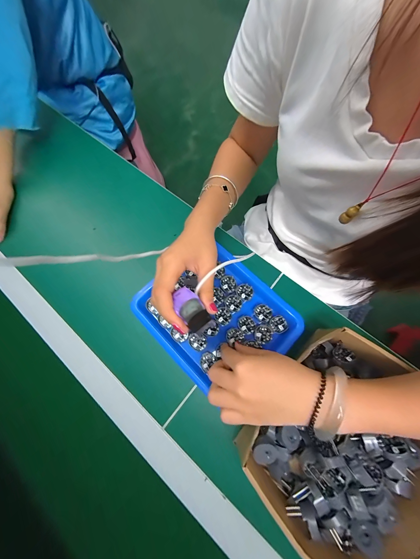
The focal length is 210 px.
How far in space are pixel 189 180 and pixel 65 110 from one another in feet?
2.351

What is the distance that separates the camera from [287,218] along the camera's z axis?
1.118 feet

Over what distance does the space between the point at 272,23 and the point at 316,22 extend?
0.121 ft

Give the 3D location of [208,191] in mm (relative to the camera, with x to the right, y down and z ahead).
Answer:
(-3, -126, 296)

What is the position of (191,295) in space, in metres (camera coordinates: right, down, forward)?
(-0.019, 0.015, 0.211)

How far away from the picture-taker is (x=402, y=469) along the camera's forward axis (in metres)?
0.247

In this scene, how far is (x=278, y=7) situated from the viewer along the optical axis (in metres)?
0.152

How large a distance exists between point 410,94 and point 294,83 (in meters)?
0.091

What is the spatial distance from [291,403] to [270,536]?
8.04 inches

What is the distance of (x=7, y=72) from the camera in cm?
35.3

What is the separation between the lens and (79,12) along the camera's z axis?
0.498m

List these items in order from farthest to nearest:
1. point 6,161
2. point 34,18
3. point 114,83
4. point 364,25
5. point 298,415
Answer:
point 114,83, point 34,18, point 6,161, point 298,415, point 364,25

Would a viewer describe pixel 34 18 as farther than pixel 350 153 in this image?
Yes

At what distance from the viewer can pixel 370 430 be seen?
0.201 m

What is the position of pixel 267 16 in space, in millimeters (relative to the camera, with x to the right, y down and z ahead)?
(46, -214, 163)

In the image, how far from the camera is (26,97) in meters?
0.382

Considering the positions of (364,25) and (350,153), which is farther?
(350,153)

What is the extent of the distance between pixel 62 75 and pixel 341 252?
823 mm

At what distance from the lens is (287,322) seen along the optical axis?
327mm

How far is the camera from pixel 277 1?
5.94 inches

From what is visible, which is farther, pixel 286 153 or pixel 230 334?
pixel 230 334

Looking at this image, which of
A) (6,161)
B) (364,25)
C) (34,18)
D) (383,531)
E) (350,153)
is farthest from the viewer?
(34,18)

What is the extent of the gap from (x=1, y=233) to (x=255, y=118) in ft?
1.535
